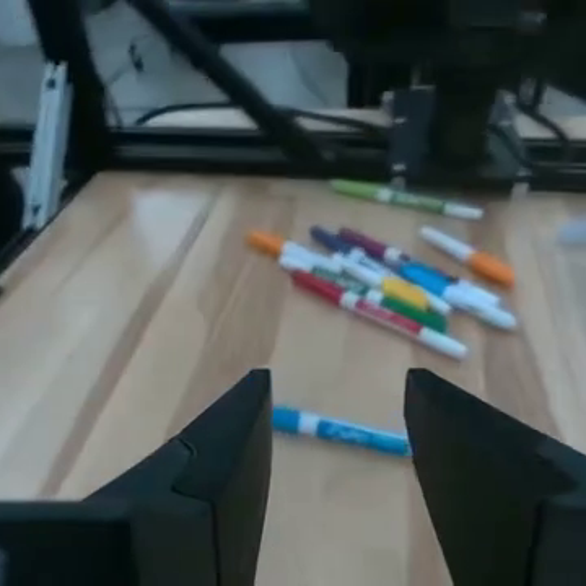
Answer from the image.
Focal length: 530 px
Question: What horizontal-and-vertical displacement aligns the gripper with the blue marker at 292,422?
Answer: Left: 9mm; down: 110mm.

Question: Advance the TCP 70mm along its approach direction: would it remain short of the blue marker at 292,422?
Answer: Yes.

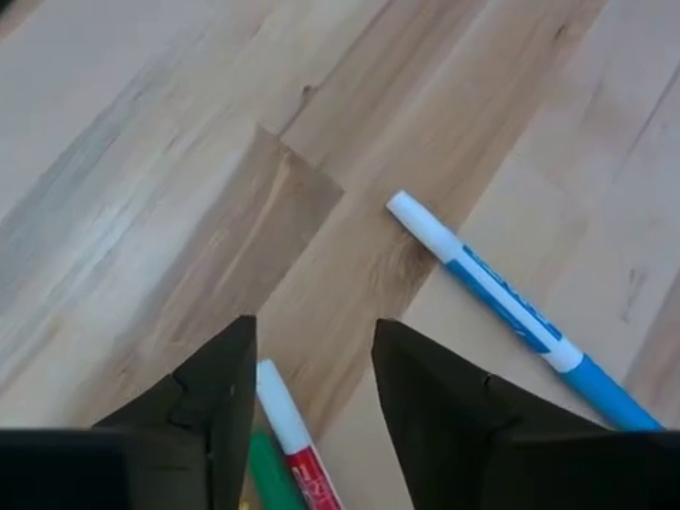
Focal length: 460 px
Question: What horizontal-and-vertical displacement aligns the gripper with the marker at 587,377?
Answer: Right: 102mm; down: 41mm.

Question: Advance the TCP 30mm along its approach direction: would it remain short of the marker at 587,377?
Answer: Yes.

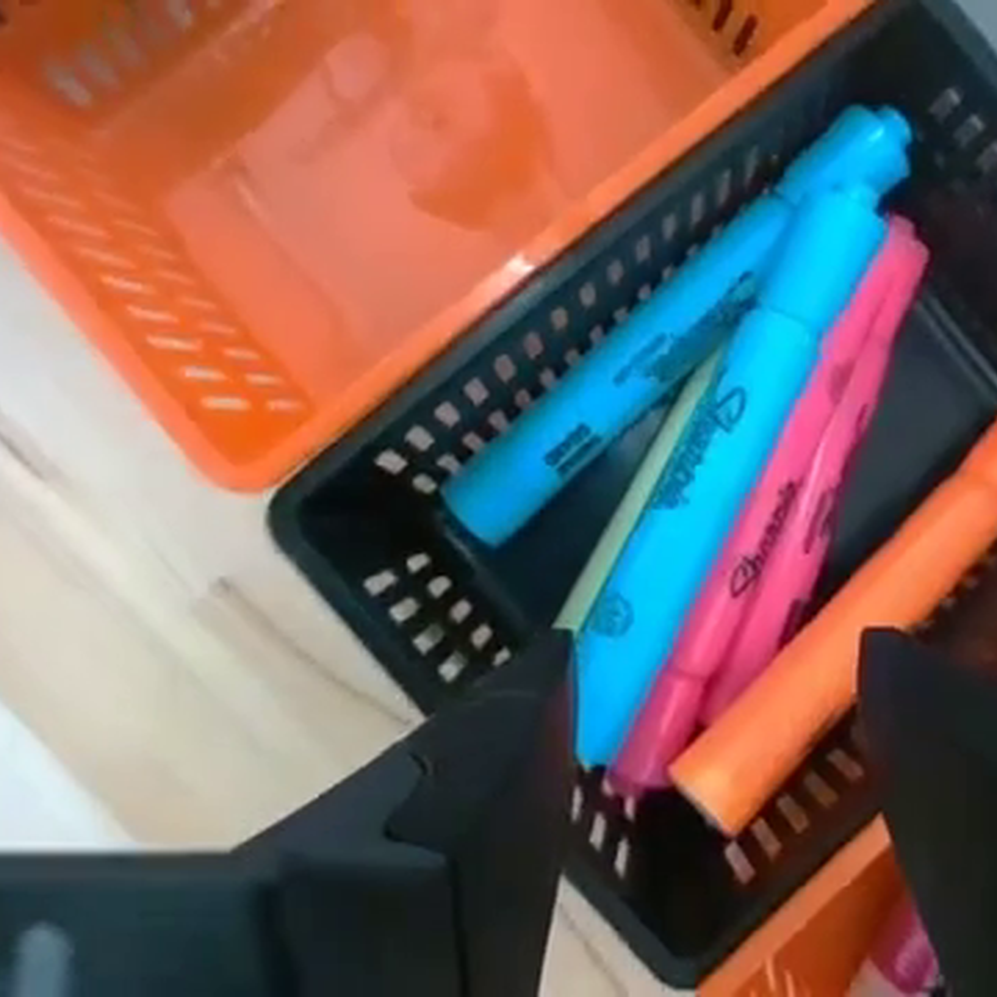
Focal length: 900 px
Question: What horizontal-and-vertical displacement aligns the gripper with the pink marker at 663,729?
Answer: Left: 4mm; down: 47mm.

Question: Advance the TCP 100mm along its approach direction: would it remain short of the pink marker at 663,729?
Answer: No.

